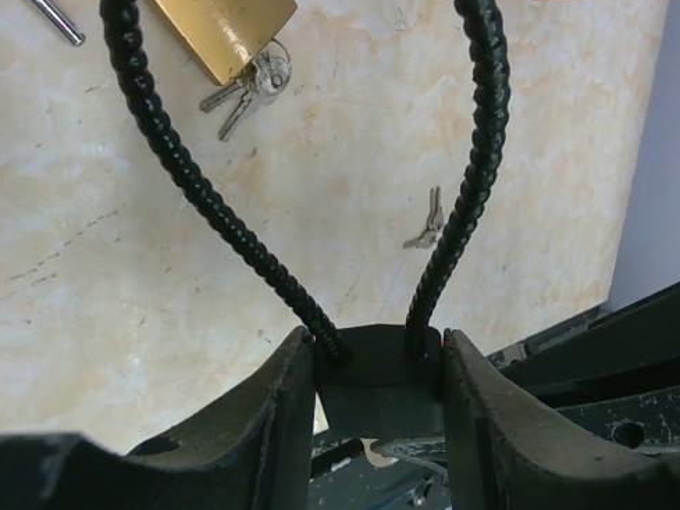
Judge whether the spot at (234, 182) lies more than 13 cm away from the camera. Return a boolean. true
Need the farther of the spot at (613, 82) and the spot at (132, 150) from the camera. the spot at (613, 82)
Who is nearer to the camera, the spot at (13, 104) or the spot at (178, 457)? the spot at (178, 457)
From the camera's point of view, which is nearer: the spot at (360, 42) or the spot at (399, 223)? the spot at (360, 42)
Distance of the spot at (360, 42) relative to the spot at (613, 82)? approx. 36.8 cm
Find the real distance, not the image one, between the spot at (234, 182) and the spot at (399, 223). approx. 13.4 cm
